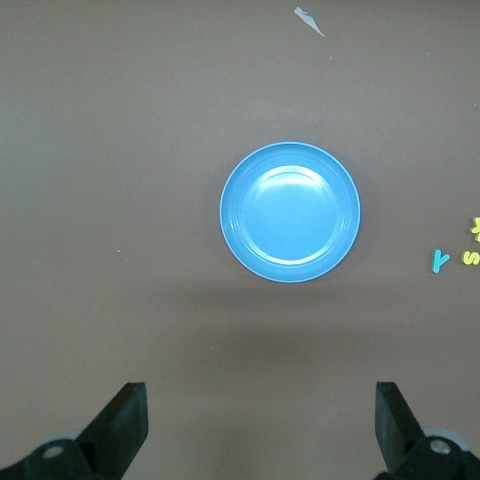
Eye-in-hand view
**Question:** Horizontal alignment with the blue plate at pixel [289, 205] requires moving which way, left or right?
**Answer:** Right

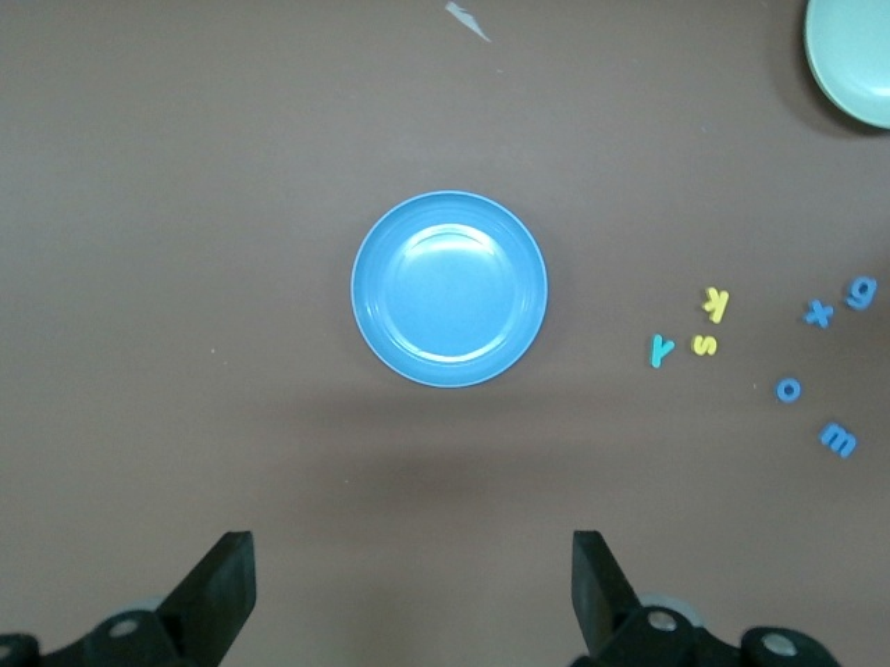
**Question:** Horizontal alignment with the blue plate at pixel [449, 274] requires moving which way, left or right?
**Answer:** Right

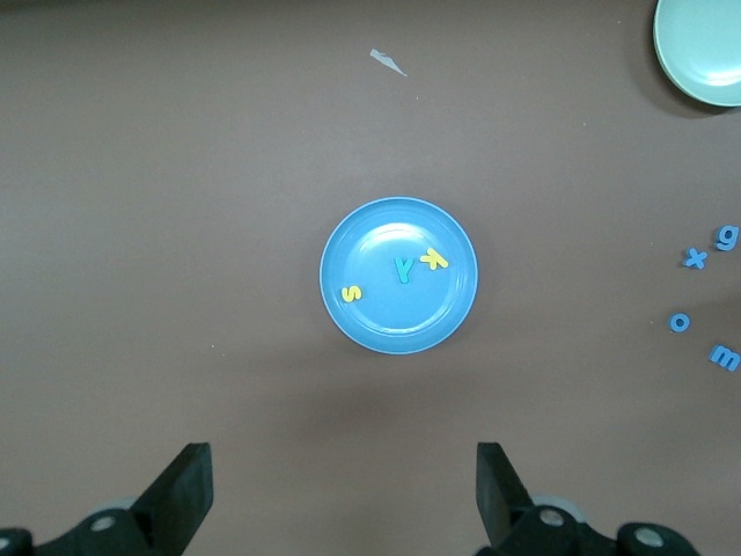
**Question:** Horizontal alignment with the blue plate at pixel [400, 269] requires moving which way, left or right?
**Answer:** Right

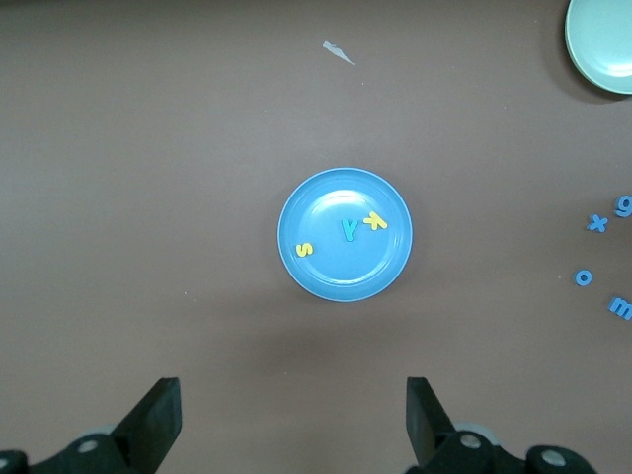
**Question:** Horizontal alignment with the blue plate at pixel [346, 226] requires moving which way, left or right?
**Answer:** Right

